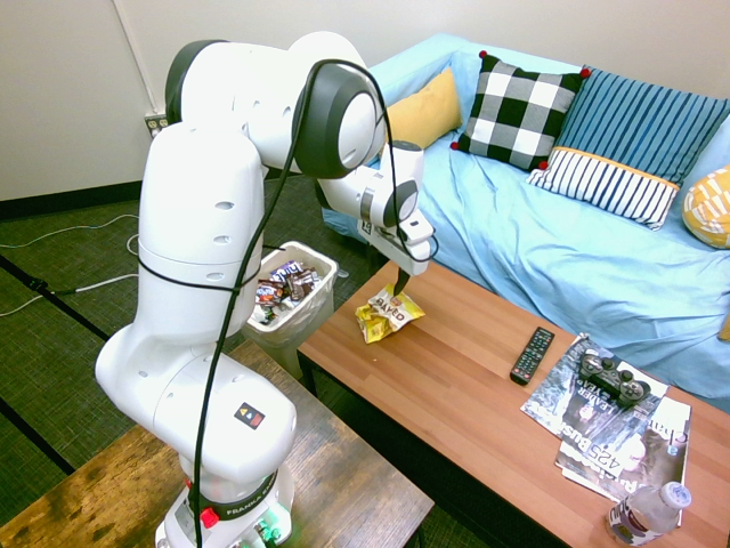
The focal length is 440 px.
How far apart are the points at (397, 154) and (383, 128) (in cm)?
23.1
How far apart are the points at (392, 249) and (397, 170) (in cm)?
20.7
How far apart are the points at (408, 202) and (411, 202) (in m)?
0.012
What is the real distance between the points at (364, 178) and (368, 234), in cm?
23.3
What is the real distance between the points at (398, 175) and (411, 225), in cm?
12.9
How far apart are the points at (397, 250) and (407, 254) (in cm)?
3.0
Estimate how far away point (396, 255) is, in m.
0.950
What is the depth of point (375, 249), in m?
1.023
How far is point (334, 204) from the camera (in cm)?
82.1
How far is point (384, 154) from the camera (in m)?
0.832
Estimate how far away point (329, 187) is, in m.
0.797
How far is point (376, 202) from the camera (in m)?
0.776
